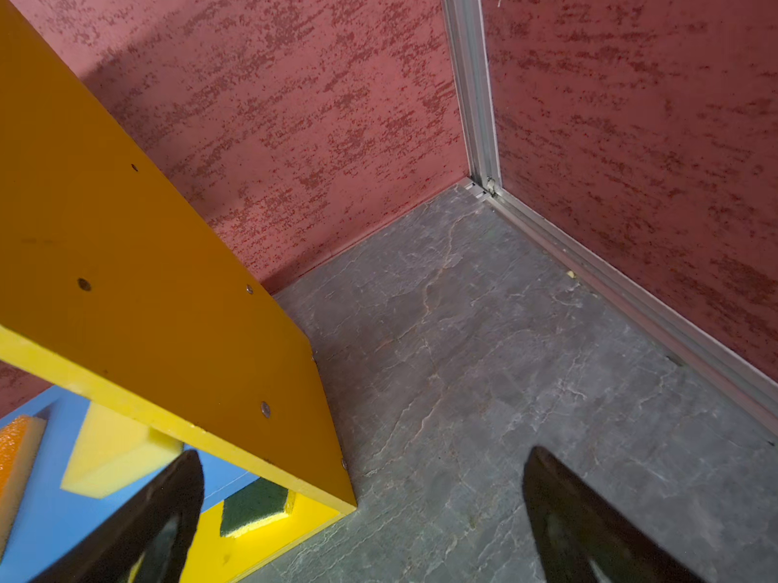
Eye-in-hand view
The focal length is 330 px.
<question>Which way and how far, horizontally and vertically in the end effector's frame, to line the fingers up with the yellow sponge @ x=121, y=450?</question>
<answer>left by 15.0 centimetres / down by 9.1 centimetres</answer>
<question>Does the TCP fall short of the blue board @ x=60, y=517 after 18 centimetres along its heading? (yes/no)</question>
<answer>no</answer>
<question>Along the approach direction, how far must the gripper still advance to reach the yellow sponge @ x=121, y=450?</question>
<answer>7.7 centimetres</answer>
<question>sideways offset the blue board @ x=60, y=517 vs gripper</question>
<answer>left by 21.4 centimetres</answer>
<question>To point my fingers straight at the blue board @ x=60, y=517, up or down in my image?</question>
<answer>down</answer>
